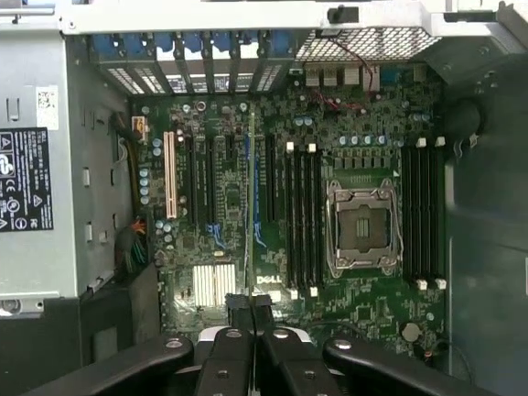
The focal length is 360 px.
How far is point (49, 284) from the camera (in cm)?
22.7
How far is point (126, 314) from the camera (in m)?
0.255
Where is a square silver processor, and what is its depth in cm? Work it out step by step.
Location: (364, 237)
Edges: (362, 189), (365, 267)
Span in the image = √((365 − 362)² + (267 − 189)²) = 78 px
Actual span ≈ 8.3 cm
Depth = focal length × actual span ÷ span in the image = 360 × 8.3 ÷ 78 = 38.3 cm
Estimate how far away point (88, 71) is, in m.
0.257
